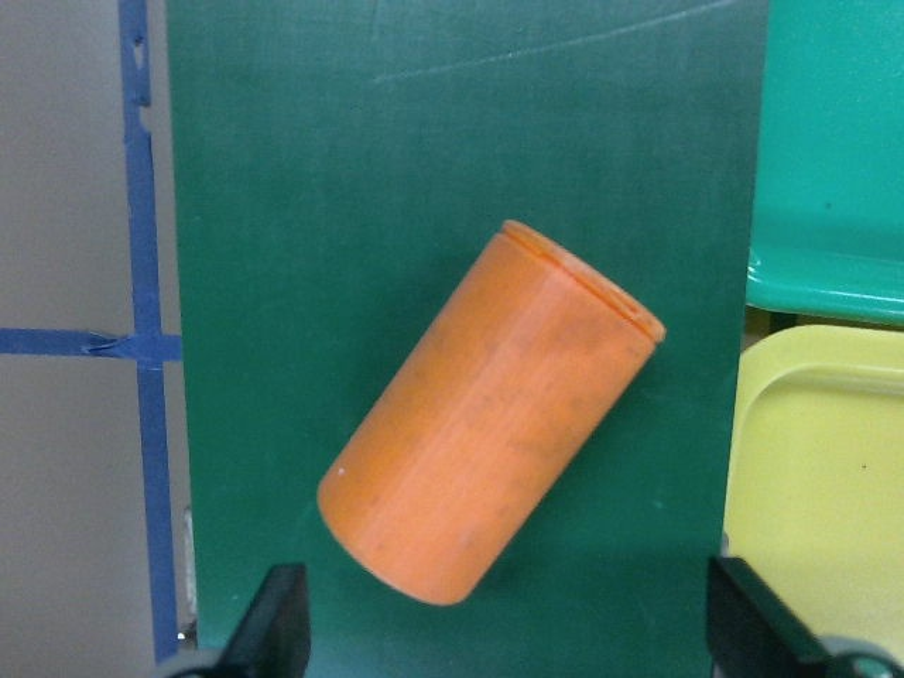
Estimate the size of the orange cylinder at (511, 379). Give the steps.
Real span ≈ 8.0 cm
Opposite edges: (373, 574), (590, 269)
Apparent span = √((590 - 373)² + (574 - 269)²) = 374 px
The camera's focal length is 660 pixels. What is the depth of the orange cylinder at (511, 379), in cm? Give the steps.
Depth = focal length × real span / apparent span = 660 × 8.0 / 374 = 14.1 cm
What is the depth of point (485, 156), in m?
0.167
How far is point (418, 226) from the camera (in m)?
0.170
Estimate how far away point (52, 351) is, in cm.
25.0
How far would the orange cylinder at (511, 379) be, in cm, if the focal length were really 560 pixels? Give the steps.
Depth = focal length × real span / apparent span = 560 × 8.0 / 374 = 12.0 cm
